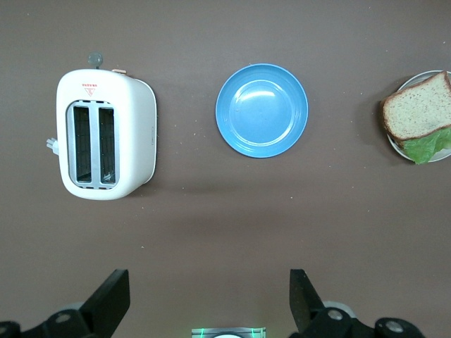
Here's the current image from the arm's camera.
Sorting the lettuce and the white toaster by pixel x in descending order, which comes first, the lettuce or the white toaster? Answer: the lettuce
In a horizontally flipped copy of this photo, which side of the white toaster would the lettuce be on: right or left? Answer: left
